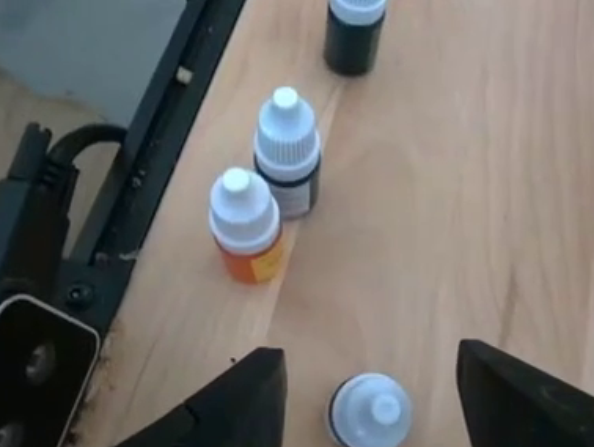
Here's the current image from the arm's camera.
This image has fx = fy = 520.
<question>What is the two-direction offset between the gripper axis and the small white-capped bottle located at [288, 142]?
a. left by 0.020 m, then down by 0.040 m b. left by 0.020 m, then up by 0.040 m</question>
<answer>b. left by 0.020 m, then up by 0.040 m</answer>
